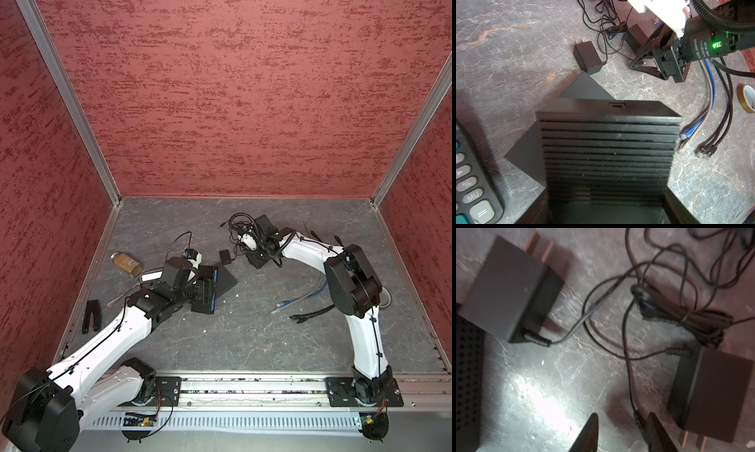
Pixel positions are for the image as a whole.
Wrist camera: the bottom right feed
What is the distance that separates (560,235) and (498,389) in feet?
0.387

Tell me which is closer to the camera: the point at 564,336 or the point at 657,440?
the point at 657,440

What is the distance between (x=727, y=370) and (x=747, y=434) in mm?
68

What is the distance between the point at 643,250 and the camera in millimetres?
105

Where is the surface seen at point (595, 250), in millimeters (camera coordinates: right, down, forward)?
(-7, -62, 108)

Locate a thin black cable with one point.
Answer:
[683,283]

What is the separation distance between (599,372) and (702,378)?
6.9 centimetres

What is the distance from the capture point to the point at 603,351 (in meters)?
0.109

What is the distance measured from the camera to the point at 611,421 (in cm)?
11.0

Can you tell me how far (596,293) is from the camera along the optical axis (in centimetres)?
10.9

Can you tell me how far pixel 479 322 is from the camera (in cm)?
9.0

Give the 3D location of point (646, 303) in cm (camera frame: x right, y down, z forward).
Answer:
(2.6, -2.2, 8.7)

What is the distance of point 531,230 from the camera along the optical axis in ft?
0.370

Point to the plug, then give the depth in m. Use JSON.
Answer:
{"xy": [638, 420], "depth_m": 0.106}

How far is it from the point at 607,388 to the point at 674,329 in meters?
0.066

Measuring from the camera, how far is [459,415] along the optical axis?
10.4cm

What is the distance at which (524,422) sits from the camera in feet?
0.381
